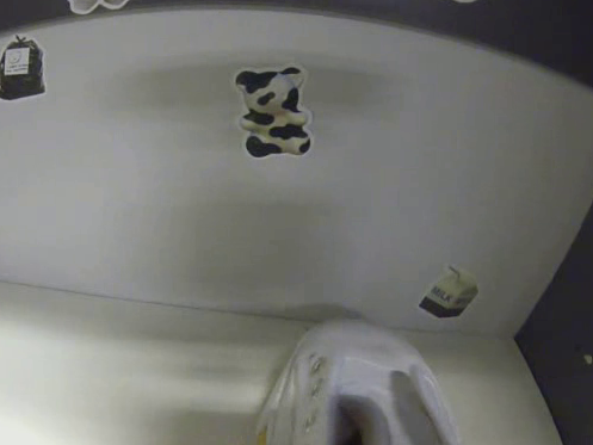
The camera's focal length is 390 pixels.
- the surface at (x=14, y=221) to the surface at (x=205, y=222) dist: 13.7 centimetres
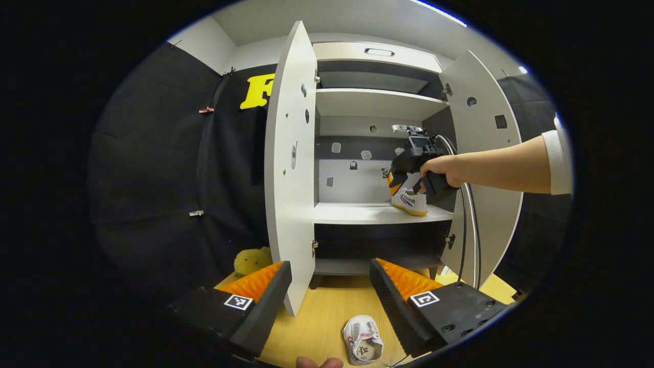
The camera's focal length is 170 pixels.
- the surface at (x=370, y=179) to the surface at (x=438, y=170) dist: 45.9 centimetres
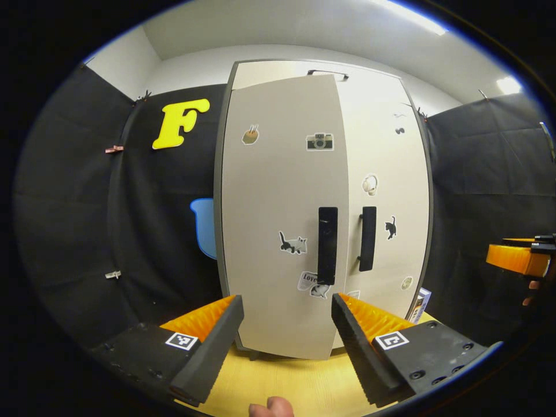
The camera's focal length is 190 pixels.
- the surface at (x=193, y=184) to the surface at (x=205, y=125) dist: 34.4 centimetres
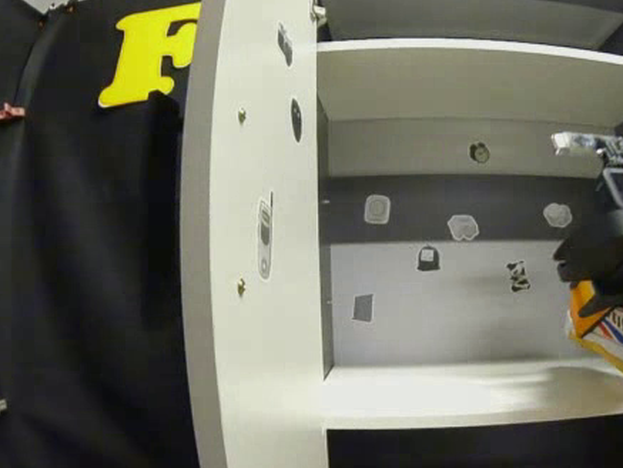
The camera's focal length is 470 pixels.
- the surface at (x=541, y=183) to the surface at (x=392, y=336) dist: 36.8 centimetres
